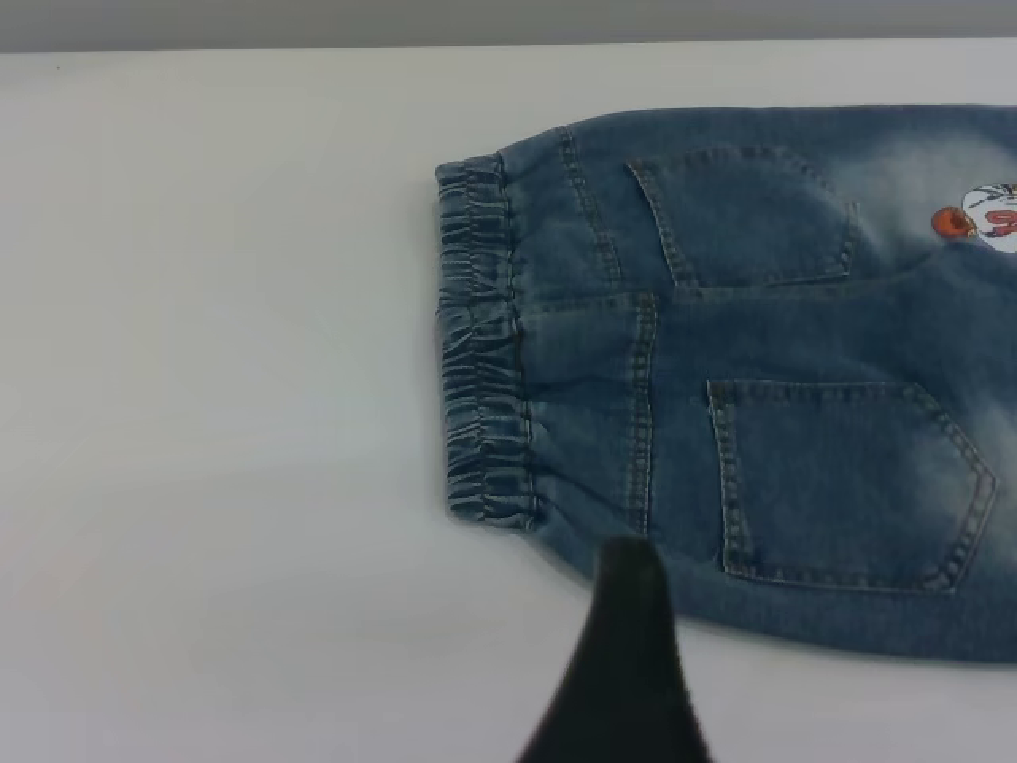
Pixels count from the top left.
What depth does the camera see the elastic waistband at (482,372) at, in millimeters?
512 mm
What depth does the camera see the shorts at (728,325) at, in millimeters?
531 mm
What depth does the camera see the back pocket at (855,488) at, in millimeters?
477 mm
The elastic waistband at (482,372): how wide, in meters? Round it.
0.04 m
